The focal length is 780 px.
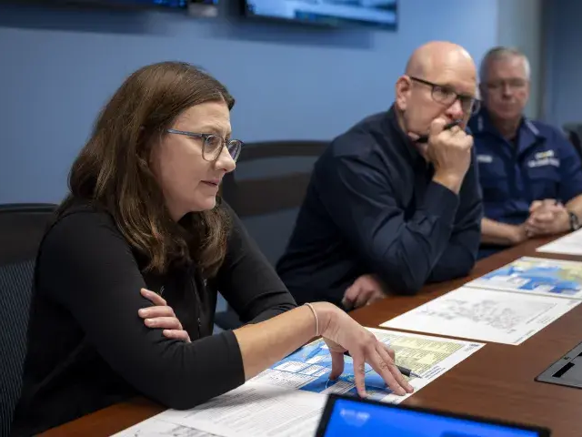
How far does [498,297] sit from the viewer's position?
1768 mm

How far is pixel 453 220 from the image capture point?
6.62ft

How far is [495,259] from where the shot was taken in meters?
2.23

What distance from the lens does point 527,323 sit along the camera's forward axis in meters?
1.55

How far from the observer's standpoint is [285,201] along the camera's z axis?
229cm

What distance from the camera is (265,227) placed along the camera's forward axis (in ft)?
7.31

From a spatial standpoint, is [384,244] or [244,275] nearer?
[244,275]

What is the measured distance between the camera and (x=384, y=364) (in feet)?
3.90

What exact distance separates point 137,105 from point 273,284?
491mm

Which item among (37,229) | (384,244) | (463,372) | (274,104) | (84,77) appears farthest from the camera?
(274,104)

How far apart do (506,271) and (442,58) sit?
0.59 meters

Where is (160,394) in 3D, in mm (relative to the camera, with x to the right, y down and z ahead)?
(-189, 255, 1131)

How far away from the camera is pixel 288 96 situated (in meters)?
3.09

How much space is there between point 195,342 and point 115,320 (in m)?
0.13

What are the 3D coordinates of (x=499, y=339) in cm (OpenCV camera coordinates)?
(38, 22, 145)

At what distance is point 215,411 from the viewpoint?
1112 millimetres

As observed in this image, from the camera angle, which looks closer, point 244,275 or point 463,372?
point 463,372

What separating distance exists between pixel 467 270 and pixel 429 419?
1.22 m

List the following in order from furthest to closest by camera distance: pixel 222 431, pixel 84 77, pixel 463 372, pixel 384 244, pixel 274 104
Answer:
pixel 274 104
pixel 84 77
pixel 384 244
pixel 463 372
pixel 222 431

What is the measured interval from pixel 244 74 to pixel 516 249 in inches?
45.6

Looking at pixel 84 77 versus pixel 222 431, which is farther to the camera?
pixel 84 77

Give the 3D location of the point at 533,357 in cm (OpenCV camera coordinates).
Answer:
(41, 24, 134)

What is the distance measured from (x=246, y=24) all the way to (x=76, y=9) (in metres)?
0.77
